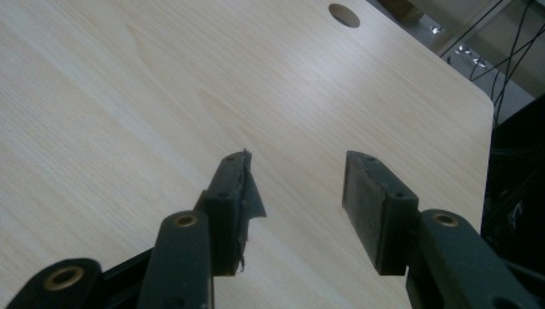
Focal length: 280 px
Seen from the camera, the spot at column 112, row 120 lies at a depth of 19.3 centimetres.
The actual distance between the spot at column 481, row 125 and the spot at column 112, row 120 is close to 44.3 centimetres.
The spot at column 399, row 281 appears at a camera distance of 21.4 centimetres.
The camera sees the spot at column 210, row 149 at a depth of 21.0 centimetres.
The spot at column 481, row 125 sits 38.2 centimetres from the camera.
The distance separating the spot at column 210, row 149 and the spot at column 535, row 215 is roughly 133.0 centimetres.
